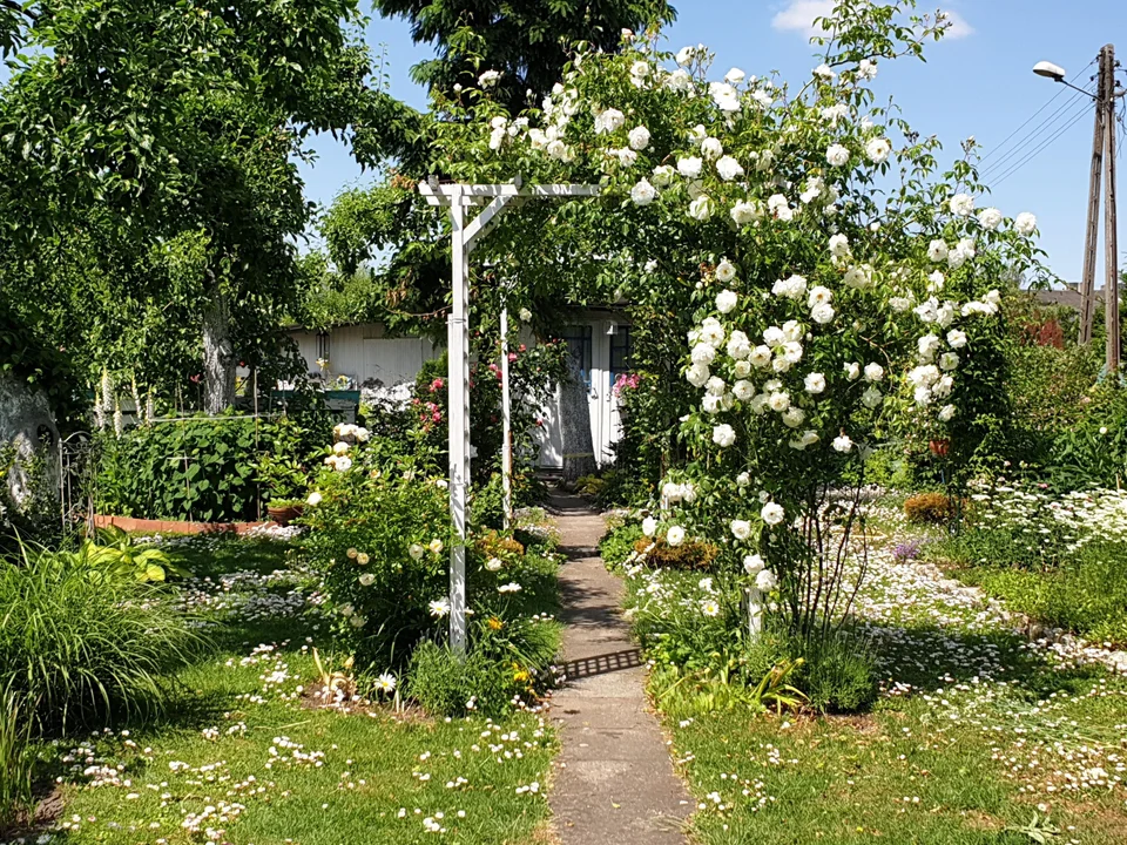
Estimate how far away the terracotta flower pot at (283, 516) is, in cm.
1055.5
